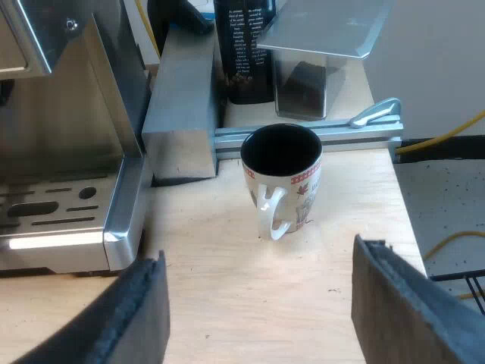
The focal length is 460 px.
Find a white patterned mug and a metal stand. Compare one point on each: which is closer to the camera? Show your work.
White patterned mug: pixel (282, 178), depth ≈ 43.6 cm
Metal stand: pixel (314, 53), depth ≈ 54.9 cm
Comparison: 43.6 < 54.9
Closer: white patterned mug
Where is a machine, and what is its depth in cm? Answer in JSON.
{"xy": [61, 114], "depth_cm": 51.8}
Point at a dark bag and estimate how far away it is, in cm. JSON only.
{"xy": [244, 49], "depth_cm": 63.5}
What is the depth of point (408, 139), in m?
1.61
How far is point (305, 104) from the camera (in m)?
0.64
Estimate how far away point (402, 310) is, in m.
0.09
